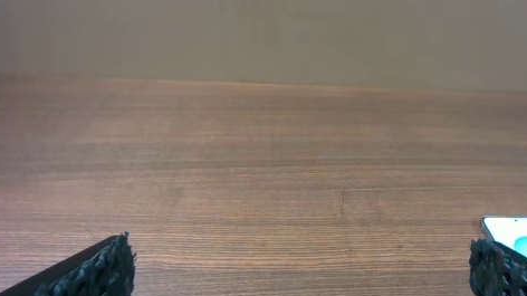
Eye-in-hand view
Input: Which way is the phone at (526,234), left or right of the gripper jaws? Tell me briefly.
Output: With respect to the fingers, the phone at (526,234) is located on the right.
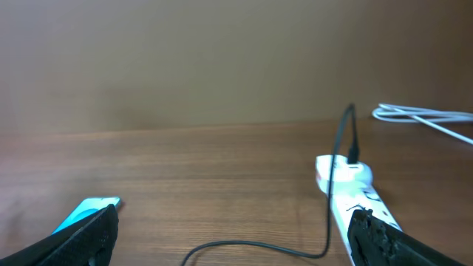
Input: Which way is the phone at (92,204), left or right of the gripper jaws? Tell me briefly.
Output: With respect to the fingers, the phone at (92,204) is located on the left.
